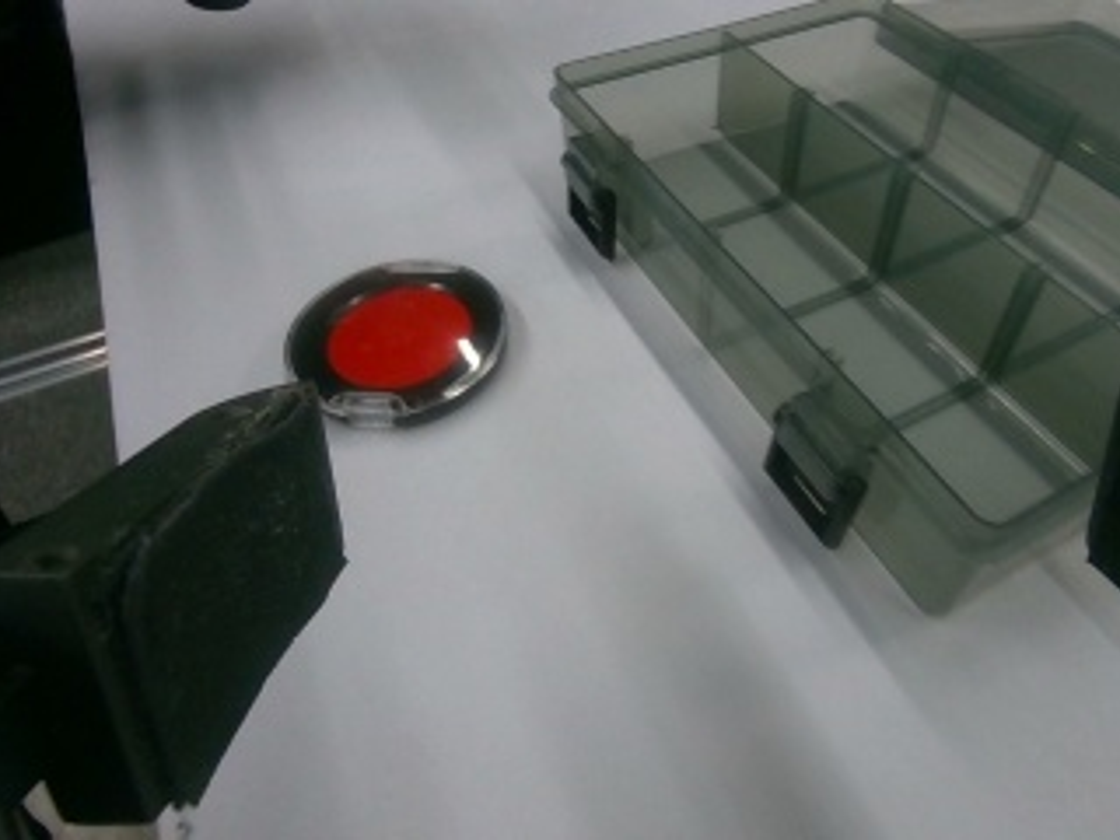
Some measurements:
7.1 centimeters wide hole, the round red disc pass or not
Write 1 for yes and 0 for no. 1
How far away from the viewer does the round red disc sit? Answer in cm. Reply in plain English. 21.5 centimeters or so.
